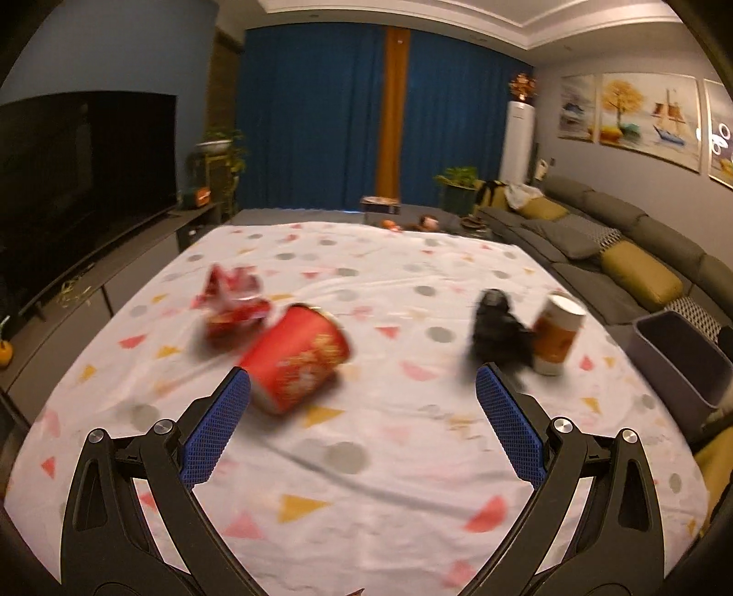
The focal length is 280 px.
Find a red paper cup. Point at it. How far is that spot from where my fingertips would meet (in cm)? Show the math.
Where the fingertips would meet: at (363, 365), depth ≈ 13.1 cm
Red paper cup: at (298, 352), depth ≈ 20.8 cm
Ahead = object depth - fingertip depth = 20.8 - 13.1 = 7.7 cm
Right of the fingertips ≈ -5.0 cm
Down from the fingertips ≈ 1.2 cm
Straight-line distance = sqrt(ahead^2 + right^2 + down^2) = sqrt(7.7^2 + (-5.0)^2 + 1.2^2) = 9.3 cm
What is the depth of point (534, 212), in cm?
214.5
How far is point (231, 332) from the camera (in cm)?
29.4
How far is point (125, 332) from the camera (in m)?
0.260
